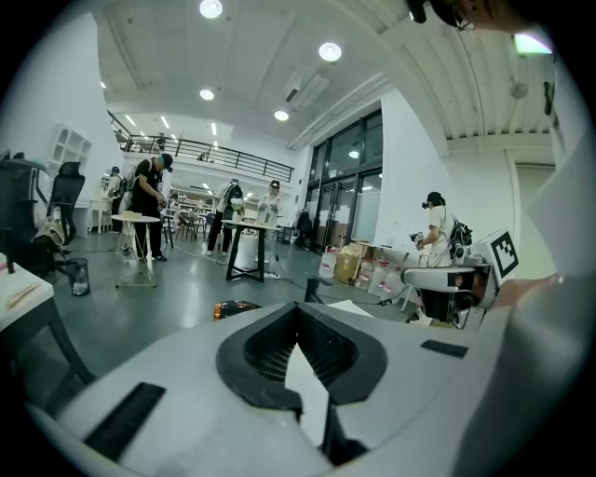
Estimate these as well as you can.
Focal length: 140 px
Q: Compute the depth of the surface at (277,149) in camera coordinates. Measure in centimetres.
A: 601.3
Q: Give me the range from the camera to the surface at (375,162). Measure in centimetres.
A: 295.8
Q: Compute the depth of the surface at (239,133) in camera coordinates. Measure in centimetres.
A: 523.1
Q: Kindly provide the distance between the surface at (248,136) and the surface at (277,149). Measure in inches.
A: 59.5
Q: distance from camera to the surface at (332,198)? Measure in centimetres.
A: 414.5
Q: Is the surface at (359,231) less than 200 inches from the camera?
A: yes
